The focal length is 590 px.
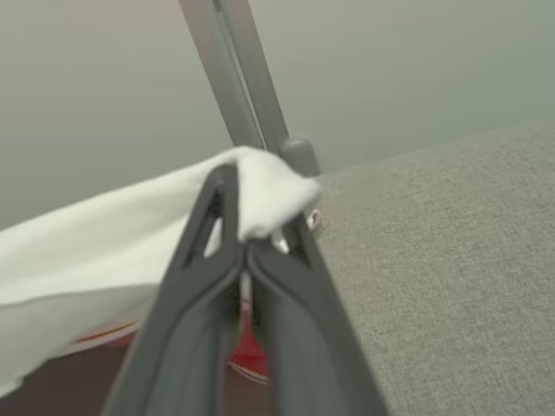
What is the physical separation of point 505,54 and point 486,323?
1.358 ft

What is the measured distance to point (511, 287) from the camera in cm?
29.7

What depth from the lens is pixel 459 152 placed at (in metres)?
0.41

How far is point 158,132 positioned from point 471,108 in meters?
0.34

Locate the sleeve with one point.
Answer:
(25, 278)

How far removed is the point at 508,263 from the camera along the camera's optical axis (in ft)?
1.02

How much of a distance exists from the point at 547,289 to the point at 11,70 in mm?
523

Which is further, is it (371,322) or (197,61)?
(197,61)

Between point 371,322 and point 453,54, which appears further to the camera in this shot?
point 453,54

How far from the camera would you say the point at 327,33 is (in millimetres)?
596

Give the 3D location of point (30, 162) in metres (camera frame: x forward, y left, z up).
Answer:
(0.644, 0.282, 0.051)

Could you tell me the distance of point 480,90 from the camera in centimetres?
63.3

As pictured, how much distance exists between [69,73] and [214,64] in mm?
152

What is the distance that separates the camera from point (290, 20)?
0.59 metres

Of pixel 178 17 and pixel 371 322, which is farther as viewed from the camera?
pixel 178 17

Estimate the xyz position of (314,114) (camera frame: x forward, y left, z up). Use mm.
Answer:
(650, -41, 104)

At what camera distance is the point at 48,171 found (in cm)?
65.1

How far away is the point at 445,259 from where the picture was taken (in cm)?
32.3
